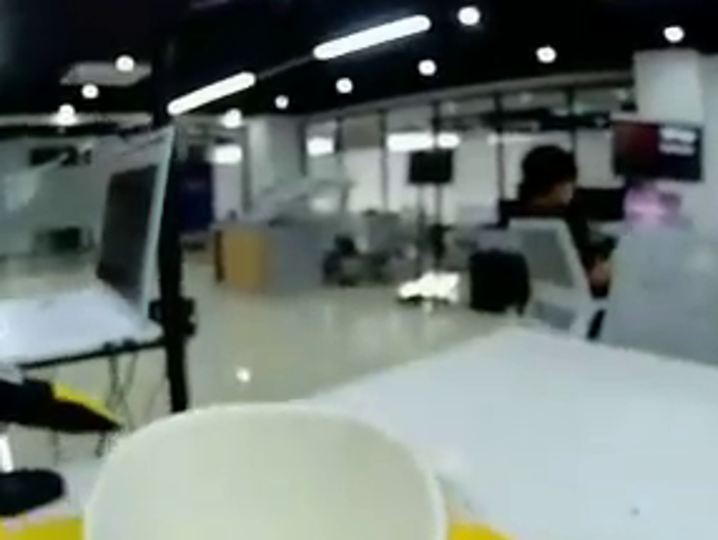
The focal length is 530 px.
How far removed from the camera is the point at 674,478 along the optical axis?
52.3 cm

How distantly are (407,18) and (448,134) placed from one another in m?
2.184

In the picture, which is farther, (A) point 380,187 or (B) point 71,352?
(A) point 380,187

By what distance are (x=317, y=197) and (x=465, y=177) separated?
70.25 inches

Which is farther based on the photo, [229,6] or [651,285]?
[651,285]

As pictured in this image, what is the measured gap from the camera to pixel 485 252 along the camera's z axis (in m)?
4.686

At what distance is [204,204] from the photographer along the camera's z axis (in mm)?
6029

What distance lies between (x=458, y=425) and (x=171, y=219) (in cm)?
50.7

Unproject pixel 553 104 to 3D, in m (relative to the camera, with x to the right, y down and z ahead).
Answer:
(2.284, -1.863, 5.618)

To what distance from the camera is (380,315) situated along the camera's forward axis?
5.013 metres

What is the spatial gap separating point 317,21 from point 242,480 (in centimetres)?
520.6

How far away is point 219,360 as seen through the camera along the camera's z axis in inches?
143.94

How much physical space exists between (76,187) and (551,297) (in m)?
6.030

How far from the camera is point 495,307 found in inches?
183.26

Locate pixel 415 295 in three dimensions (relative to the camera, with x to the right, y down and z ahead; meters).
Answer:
(0.589, 0.255, 5.497)

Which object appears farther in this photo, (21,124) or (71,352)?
(21,124)

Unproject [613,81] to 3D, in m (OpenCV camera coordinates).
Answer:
(2.826, -1.991, 5.034)

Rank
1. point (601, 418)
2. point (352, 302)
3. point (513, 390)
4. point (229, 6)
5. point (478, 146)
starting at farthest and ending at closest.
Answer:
point (478, 146), point (352, 302), point (513, 390), point (601, 418), point (229, 6)

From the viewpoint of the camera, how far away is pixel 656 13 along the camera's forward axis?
405.3cm

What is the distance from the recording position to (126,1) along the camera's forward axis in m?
0.563

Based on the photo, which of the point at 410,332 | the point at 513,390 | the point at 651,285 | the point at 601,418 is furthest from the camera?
the point at 410,332

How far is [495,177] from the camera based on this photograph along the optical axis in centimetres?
606.3

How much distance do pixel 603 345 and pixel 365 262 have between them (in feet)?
16.552
